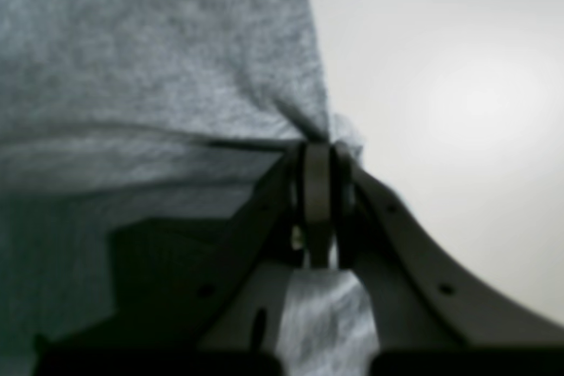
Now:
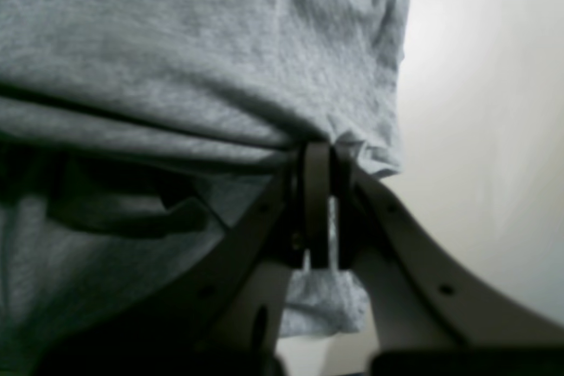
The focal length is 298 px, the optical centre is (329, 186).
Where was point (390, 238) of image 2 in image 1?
on the gripper
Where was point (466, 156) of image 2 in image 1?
out of view
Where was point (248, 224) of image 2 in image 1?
on the gripper
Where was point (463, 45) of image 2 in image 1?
out of view
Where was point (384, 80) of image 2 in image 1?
out of view
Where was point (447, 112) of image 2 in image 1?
out of view
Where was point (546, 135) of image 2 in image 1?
out of view
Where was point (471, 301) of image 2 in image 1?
on the gripper
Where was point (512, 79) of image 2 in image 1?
out of view
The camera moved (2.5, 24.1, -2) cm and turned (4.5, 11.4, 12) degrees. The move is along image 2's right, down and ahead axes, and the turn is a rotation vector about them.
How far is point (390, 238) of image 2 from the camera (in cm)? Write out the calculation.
Same point in image 1: it moves with the camera, so can't triangulate
Estimated depth ≈ 7.1 cm
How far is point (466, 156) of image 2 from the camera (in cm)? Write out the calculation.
Same point in image 1: out of view, so can't triangulate
Estimated depth ≈ 23.9 cm
